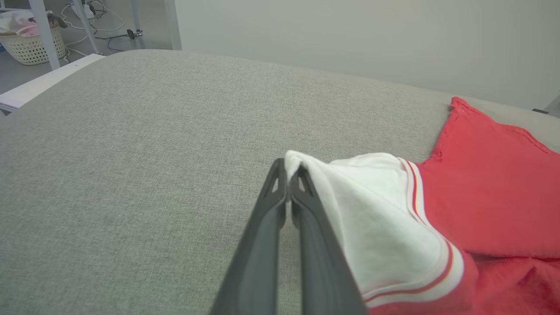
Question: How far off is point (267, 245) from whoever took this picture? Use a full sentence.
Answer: Judging by eye, point (267, 245) is 6.3 cm from the camera.

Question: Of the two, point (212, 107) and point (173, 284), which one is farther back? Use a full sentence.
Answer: Of point (212, 107) and point (173, 284), the one with the larger depth is point (212, 107).

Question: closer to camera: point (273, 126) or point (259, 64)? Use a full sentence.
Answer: Depth-wise, of point (273, 126) and point (259, 64), the nearer is point (273, 126).

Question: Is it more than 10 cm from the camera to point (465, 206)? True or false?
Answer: true

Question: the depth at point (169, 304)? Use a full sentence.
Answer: The estimated depth of point (169, 304) from the camera is 12.8 cm.

